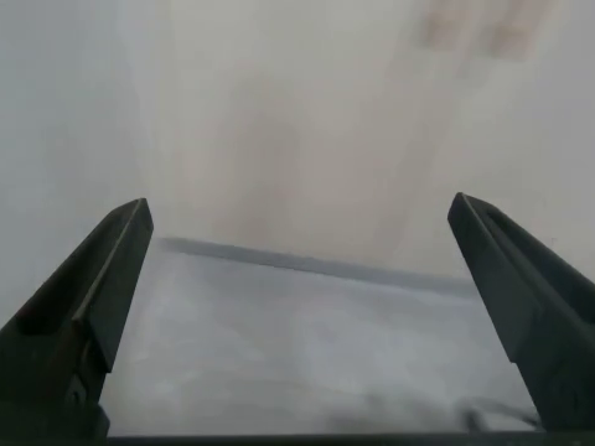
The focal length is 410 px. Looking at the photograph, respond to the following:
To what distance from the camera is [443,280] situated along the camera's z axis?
2.868 feet

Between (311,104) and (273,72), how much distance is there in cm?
6.8

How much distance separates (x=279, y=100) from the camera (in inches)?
21.76

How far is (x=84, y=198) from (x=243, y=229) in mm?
317

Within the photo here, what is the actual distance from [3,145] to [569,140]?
68.2cm

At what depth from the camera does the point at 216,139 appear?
59.8 centimetres

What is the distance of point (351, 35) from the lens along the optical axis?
491mm

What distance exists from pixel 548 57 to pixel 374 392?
0.585 meters

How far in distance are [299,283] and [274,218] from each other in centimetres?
20.4

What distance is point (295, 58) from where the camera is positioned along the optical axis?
0.512m

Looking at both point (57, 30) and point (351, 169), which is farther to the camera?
point (351, 169)

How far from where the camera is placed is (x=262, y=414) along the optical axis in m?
0.688

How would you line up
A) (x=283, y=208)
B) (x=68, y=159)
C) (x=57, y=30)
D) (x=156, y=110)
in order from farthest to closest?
(x=283, y=208), (x=156, y=110), (x=68, y=159), (x=57, y=30)

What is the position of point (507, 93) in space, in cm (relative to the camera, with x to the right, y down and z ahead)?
(27.0, -16.8, 53.7)

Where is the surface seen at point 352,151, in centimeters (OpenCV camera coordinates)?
(8.0, -10.6, 60.8)

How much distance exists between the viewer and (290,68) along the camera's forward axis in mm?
521

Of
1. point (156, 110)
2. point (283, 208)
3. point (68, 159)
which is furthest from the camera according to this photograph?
point (283, 208)

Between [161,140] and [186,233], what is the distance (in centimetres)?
20.2

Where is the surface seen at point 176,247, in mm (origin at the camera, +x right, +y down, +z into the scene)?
(-252, 50, 817)

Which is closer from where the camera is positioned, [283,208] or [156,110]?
[156,110]

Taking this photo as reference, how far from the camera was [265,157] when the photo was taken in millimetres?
619

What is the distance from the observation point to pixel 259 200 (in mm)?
680
